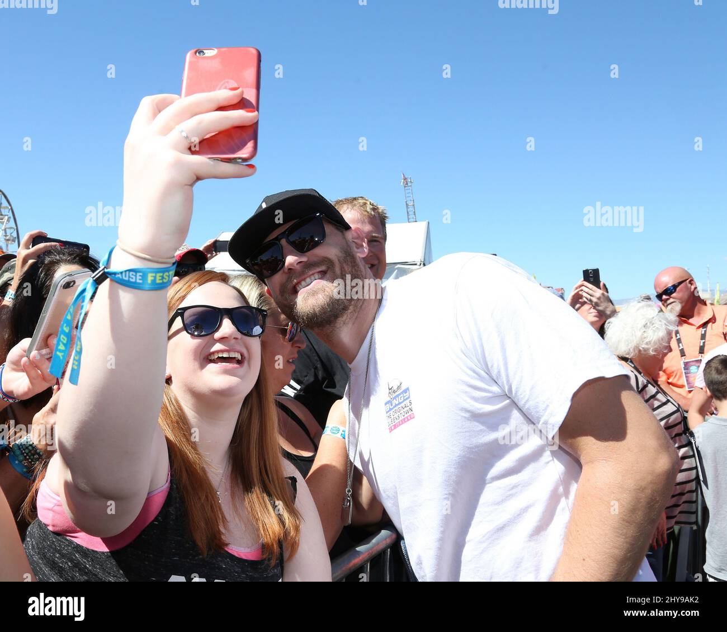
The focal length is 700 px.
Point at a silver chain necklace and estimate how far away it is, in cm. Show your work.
Position in the image: (349, 421)
Endpoints: (349, 523), (382, 295)
Apparent size = √((382 - 349)² + (523 - 295)²) = 230 px
True size ≈ 41.0 cm
Depth = focal length · true size / apparent size = 700 · 41.0 / 230 = 124.8 cm
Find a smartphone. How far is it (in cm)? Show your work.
Position in the image: (220, 79)
Endpoints: (220, 48), (234, 161)
Apparent size = √((234 - 220)² + (161 - 48)²) = 114 px
True size ≈ 12.3 cm
Depth = focal length · true size / apparent size = 700 · 12.3 / 114 = 75.5 cm
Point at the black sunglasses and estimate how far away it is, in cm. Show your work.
Position in the image: (215, 317)
Endpoints: (169, 319), (264, 320)
Apparent size = √((264 - 169)² + (320 - 319)²) = 95 px
True size ≈ 14.7 cm
Depth = focal length · true size / apparent size = 700 · 14.7 / 95 = 108.3 cm
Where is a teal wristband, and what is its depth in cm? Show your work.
Position in the image: (84, 300)
Endpoints: (50, 370), (174, 264)
Apparent size = √((174 - 50)² + (370 - 264)²) = 163 px
True size ≈ 15.6 cm
Depth = focal length · true size / apparent size = 700 · 15.6 / 163 = 67.0 cm
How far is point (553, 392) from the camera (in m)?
0.93
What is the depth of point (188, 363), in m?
1.05
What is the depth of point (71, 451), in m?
0.68
